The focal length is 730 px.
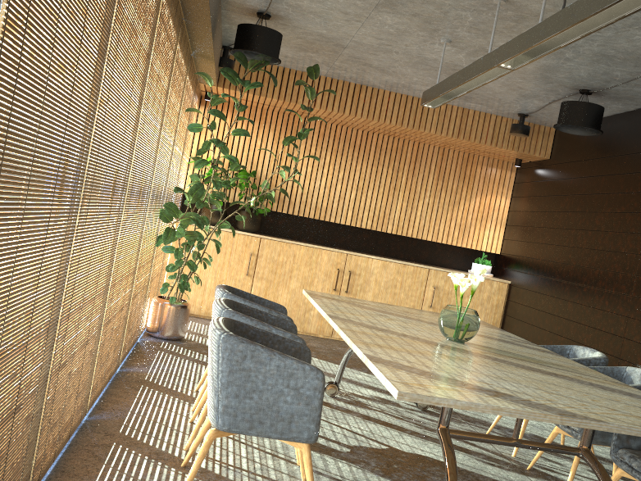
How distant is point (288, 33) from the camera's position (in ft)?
25.4

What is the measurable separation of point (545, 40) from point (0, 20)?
325cm

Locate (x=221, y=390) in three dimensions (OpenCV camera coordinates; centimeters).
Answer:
(-51, 77, 374)

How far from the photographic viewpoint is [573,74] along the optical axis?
7.16 metres

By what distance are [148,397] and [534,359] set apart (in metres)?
2.92

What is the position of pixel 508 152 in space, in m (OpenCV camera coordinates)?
(2.66, -1.24, 10.20)

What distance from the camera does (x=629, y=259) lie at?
24.9 ft

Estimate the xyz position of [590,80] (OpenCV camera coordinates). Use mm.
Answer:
(2717, -1608, 7244)

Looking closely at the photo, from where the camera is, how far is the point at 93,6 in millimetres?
2924

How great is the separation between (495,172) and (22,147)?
31.3ft

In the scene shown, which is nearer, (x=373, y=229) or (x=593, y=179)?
(x=593, y=179)

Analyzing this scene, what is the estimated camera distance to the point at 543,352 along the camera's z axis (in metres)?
5.39

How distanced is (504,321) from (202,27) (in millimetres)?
6334

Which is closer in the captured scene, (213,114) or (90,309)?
(90,309)

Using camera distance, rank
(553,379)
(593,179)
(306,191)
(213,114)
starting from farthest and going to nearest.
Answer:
(306,191), (593,179), (213,114), (553,379)

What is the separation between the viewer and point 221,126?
10568mm

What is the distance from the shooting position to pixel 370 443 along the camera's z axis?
5.48 meters

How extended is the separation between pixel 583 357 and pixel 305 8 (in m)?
4.02

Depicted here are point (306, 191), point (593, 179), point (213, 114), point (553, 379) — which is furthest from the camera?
point (306, 191)

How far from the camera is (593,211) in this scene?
8.54m

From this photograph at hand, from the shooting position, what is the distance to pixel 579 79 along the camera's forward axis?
7.29 m

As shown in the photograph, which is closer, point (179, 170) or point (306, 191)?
point (179, 170)

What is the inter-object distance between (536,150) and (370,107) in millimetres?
2400
